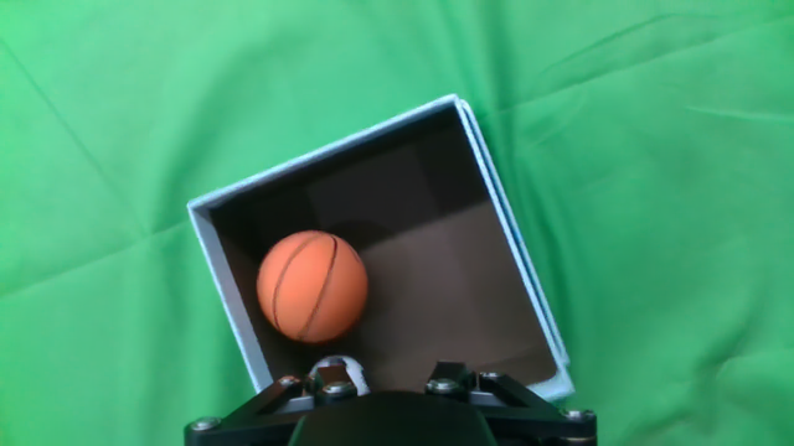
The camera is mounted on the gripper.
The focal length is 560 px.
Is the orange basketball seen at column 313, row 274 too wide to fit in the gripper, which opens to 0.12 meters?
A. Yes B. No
B.
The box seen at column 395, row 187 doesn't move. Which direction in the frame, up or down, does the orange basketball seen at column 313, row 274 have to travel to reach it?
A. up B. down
A.
